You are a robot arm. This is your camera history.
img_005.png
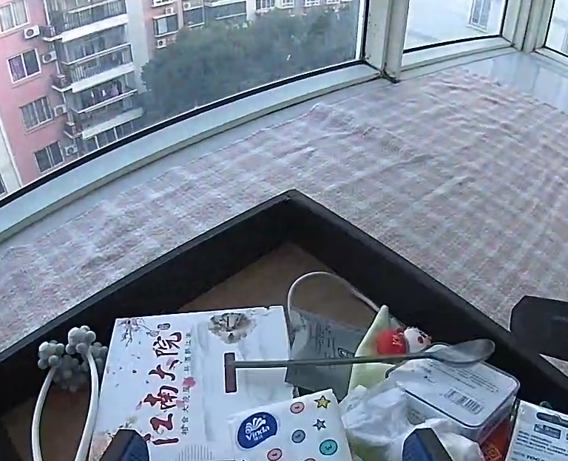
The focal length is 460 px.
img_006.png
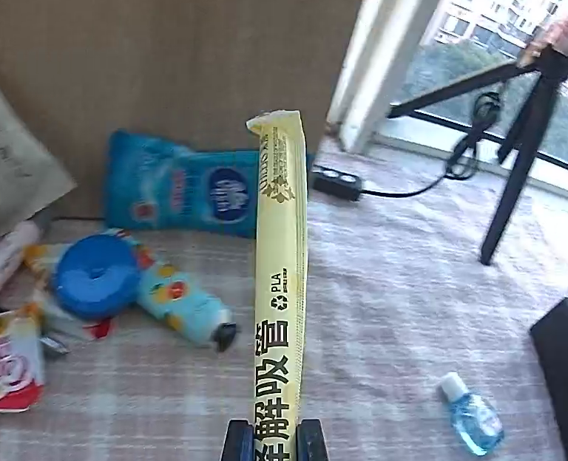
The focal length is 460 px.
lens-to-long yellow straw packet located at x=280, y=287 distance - 13 cm
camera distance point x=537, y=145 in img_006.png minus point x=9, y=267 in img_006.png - 9 cm
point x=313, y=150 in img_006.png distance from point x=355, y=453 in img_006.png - 18 cm
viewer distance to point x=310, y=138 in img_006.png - 28 cm
